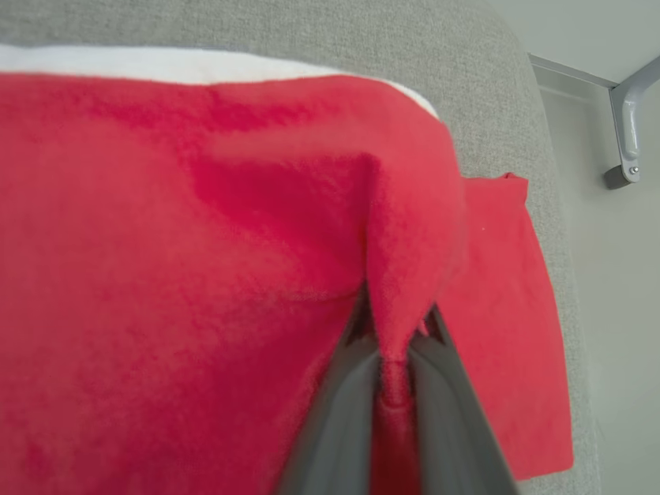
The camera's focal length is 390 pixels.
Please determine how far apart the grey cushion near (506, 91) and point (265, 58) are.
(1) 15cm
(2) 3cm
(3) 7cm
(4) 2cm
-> 1
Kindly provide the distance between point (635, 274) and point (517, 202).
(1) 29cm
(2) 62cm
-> 2
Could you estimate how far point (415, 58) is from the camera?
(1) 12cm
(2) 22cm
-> 2
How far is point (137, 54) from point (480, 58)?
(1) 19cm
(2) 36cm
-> 1
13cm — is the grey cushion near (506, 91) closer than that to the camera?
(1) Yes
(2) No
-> 2
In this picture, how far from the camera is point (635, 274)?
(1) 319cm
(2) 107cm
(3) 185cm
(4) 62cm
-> 4
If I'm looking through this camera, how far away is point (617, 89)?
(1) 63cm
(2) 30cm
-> 1
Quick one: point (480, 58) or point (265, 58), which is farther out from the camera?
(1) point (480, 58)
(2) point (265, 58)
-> 1
